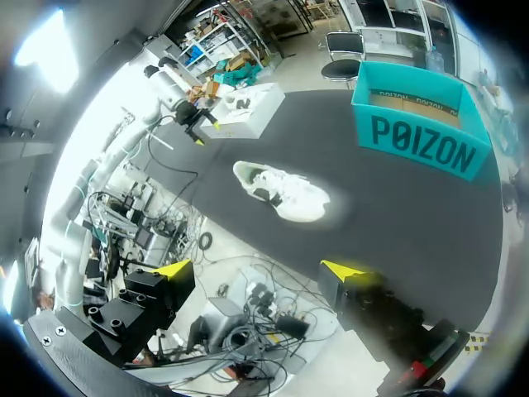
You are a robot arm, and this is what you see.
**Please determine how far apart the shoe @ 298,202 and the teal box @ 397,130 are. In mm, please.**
approx 316 mm

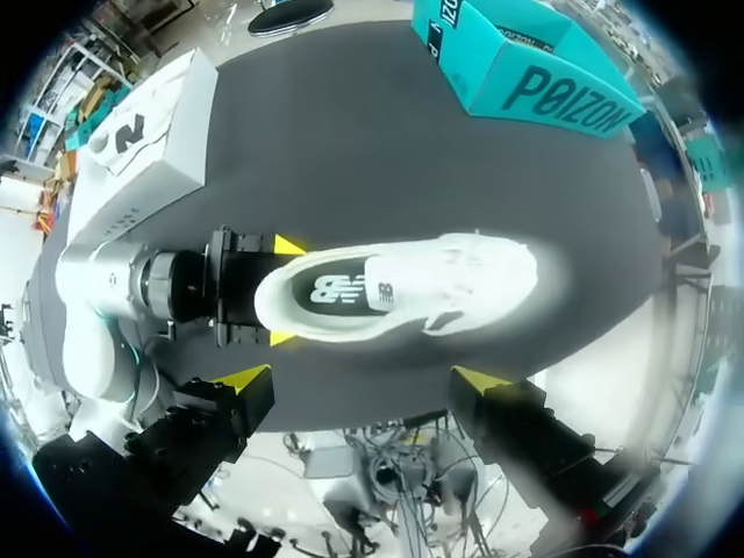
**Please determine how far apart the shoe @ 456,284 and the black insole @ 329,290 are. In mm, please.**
approx 121 mm

